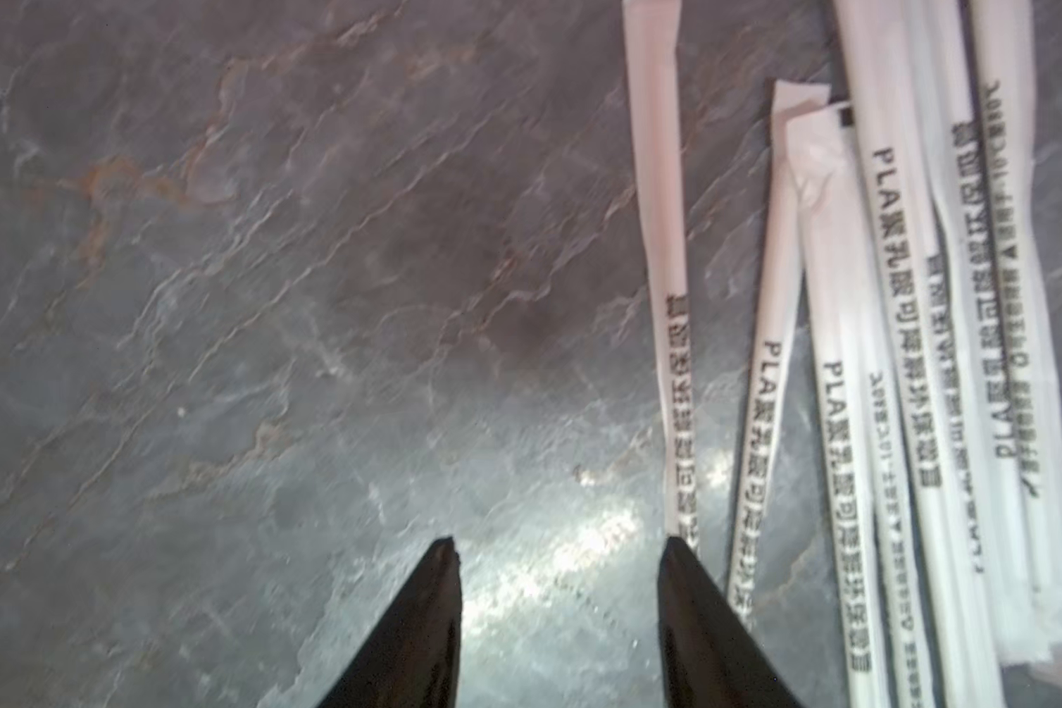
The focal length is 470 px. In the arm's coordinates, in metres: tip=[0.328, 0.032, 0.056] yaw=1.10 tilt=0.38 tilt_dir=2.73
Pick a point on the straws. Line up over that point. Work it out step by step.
Straws: pixel (911, 323)
Going straight down, the gripper lands at: (561, 467)
Gap right in the picture ≈ 0.101 m
Gap up in the picture ≈ 0.042 m
Picture right, in the arm's axes = (cos(yaw), sin(yaw)) = (cos(1.10), sin(1.10)) = (0.454, 0.891)
Picture up, in the arm's axes = (-sin(yaw), cos(yaw)) = (-0.891, 0.454)
Move = gap right × picture right + gap up × picture up = 0.101 × (0.454, 0.891) + 0.042 × (-0.891, 0.454) = (0.008, 0.109) m
Target = tip + move = (0.328, 0.032) + (0.008, 0.109) = (0.336, 0.141) m
Length of the move = √(0.008² + 0.109²) = 0.109 m
Lined up already (within 0.02 m)? 0.109 ≥ 0.02, so no
